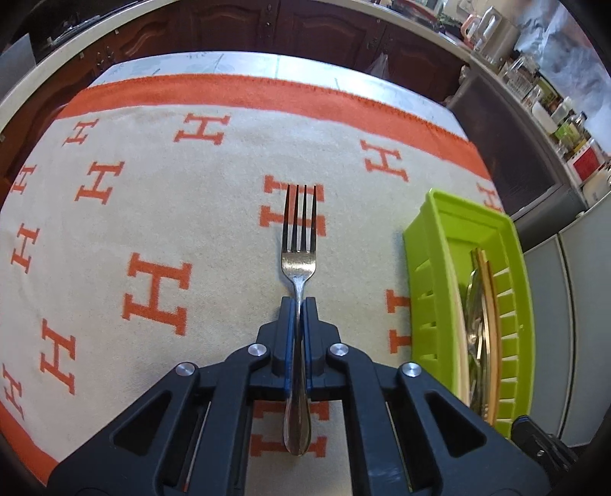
Input: Out of the surface at <401, 298> and the surface at <211, 384>, which is closer in?
Output: The surface at <211, 384>
Input: The tray near <424, 267>: more than 9 in from the lens or not? True or false?
Output: False
Input: Relative to the camera, is the steel fork near <299, 263> farther off than the surface at <417, 173>? True or false?
Output: False
Input: Let me check the distance from the surface at <417, 173> to the steel fork near <299, 263>.
Output: About 6.3 in
